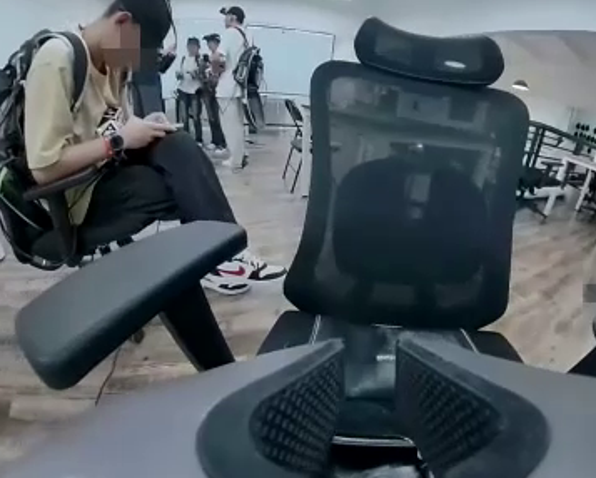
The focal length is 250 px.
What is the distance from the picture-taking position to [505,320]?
0.89m

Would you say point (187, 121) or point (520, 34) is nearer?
point (520, 34)

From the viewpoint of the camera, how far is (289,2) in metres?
3.39

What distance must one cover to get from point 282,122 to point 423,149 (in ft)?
11.03

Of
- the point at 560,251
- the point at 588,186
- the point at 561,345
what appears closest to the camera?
the point at 561,345

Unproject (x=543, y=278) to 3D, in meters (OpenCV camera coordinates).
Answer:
(1.487, 0.281, 1.084)

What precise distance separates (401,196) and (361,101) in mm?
223

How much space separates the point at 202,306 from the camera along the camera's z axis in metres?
0.28

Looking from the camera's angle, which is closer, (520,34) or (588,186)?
(520,34)

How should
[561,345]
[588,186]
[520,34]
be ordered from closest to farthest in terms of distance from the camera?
[561,345] < [520,34] < [588,186]

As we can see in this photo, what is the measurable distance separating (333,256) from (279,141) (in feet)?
12.61

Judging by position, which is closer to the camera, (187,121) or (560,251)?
(560,251)

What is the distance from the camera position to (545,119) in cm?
277.0

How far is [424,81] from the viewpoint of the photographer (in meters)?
0.45

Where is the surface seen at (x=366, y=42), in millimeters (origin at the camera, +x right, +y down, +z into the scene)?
(128, -436, 451)

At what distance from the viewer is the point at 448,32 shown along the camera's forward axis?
2549mm

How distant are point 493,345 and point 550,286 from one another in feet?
4.16

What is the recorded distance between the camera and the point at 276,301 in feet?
3.57

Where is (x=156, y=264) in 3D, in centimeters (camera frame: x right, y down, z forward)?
(-11.8, 2.2, 20.7)

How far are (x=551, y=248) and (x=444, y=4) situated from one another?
3778 millimetres

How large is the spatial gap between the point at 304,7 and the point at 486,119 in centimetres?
483.5

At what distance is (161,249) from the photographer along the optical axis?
0.762 feet

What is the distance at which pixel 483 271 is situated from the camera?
410 millimetres
